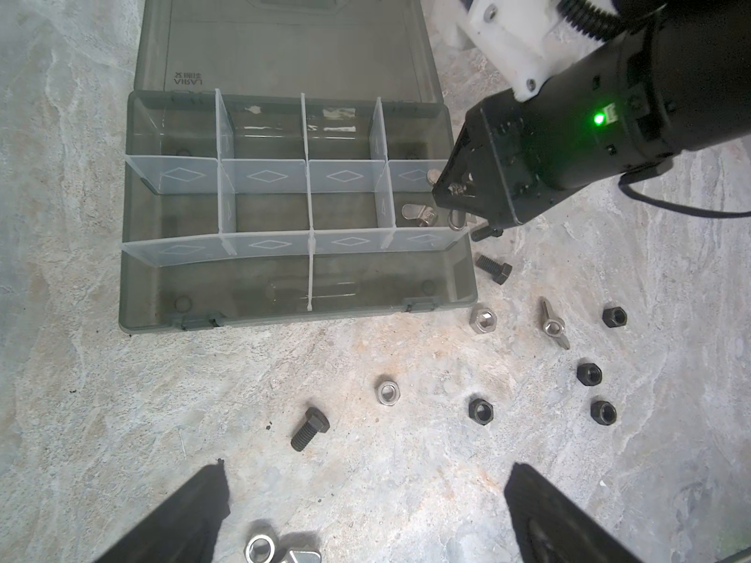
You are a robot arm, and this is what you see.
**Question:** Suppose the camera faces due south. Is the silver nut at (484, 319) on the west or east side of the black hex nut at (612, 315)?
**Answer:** east

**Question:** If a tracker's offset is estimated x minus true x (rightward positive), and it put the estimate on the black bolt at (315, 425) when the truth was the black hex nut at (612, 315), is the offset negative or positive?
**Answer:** negative

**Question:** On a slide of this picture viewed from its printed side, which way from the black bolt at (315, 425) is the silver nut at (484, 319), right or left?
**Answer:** right

